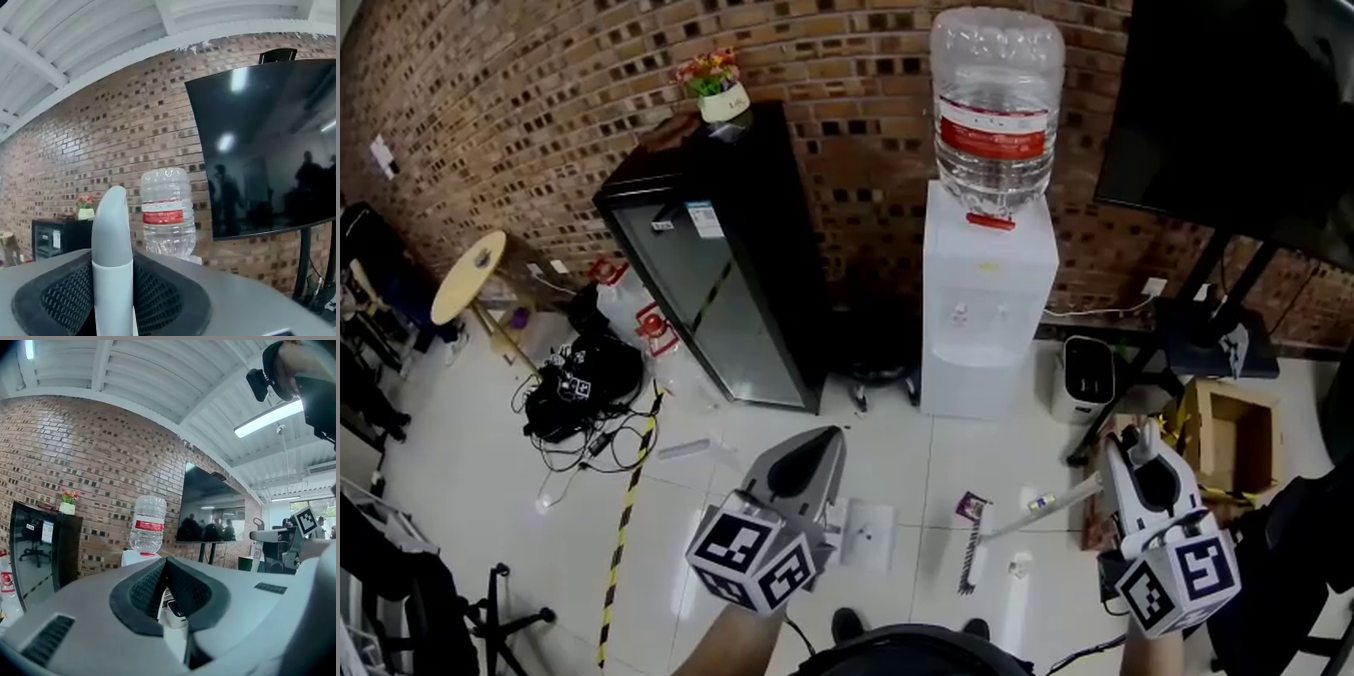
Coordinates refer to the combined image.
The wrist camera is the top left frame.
What distance separates the spot at [45, 142] from the camera in cm? Just the number. Answer: 143
What's the camera's distance to the spot at [158, 141] in cm? Just the number. Answer: 113
How much is the distance from the spot at [38, 126] to the spot at [31, 184] in cm? Just the number. Answer: 89
Depth of the spot at [6, 77] from the viewer in cm? Just the number. Answer: 109
What's the z-distance of the spot at [116, 154] from the camera in cm? Just the number. Answer: 118
Tell me the distance from the viewpoint to the spot at [31, 184]. Report lengths in cm. Just the number. Answer: 135
